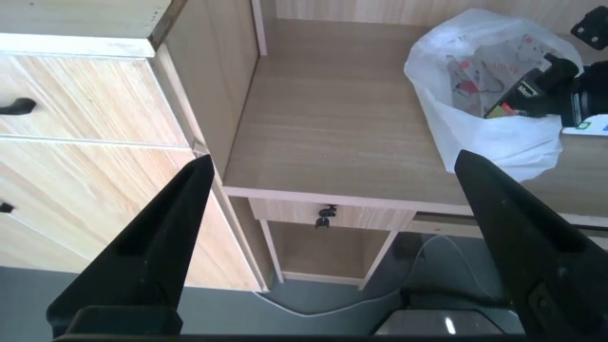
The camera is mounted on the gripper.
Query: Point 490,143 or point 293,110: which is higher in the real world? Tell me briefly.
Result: Point 490,143 is higher.
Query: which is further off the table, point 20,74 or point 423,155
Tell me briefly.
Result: It's point 20,74.
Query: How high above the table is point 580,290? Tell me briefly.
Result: Its height is 33.5 centimetres.
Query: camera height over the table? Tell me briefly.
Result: It's 40.8 centimetres up.
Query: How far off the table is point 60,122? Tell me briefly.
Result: It's 14.0 centimetres up.
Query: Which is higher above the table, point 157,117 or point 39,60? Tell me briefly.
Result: It's point 39,60.
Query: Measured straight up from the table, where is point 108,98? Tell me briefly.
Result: Its height is 18.2 centimetres.
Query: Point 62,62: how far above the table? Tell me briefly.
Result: It's 22.4 centimetres up.
